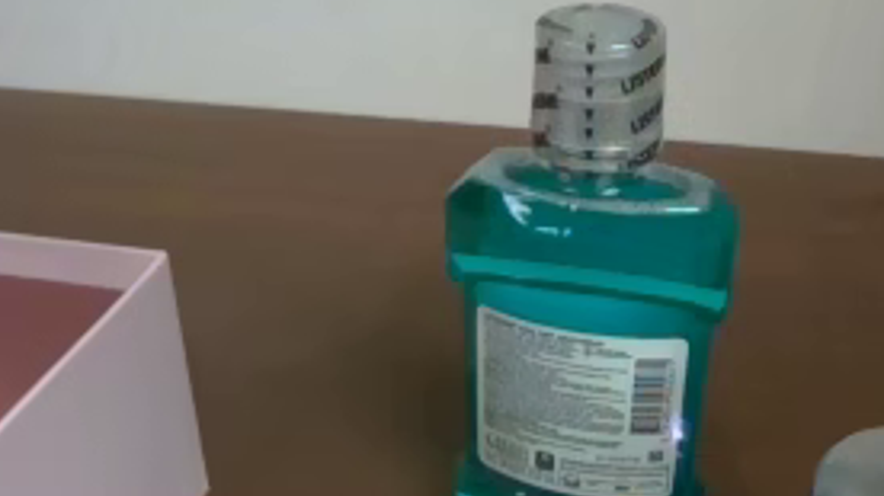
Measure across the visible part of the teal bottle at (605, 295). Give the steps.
Actual size ≈ 7.1 cm
Opposite edges: (454, 276), (721, 311)
Size in the image = sqrt((721 - 454)^2 + (311 - 276)^2) = 269 px
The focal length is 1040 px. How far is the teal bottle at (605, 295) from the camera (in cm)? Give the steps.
Depth = focal length * actual size / size in the image = 1040 * 7.1 / 269 = 27.4 cm
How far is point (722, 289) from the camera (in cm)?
26.6
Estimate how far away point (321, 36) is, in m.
0.621
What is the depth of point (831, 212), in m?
0.558
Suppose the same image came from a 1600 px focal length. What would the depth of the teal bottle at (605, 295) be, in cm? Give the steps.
Depth = focal length * actual size / size in the image = 1600 * 7.1 / 269 = 42.2 cm
